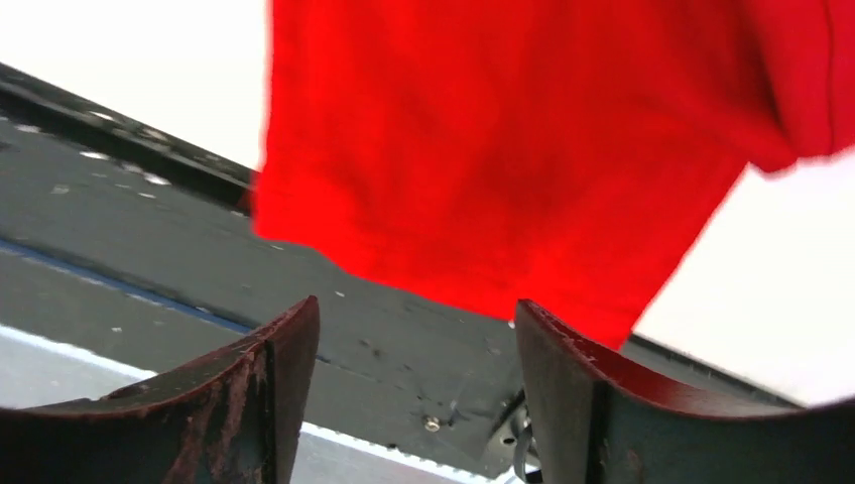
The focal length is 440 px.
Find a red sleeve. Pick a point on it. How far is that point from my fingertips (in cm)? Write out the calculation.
Where the fingertips would meet: pixel (416, 305), depth ≈ 14.9 cm
Red sleeve: pixel (505, 151), depth ≈ 15.1 cm
Forward = object depth − fingertip depth = 15.1 − 14.9 = 0.2 cm
Right of the fingertips ≈ 3.1 cm
Down from the fingertips ≈ -5.3 cm
Straight-line distance = √(forward² + right² + down²) = √(0.2² + 3.1² + (-5.3)²) = 6.1 cm
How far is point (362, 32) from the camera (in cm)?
13.3
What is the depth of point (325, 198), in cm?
16.6
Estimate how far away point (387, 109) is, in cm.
14.6
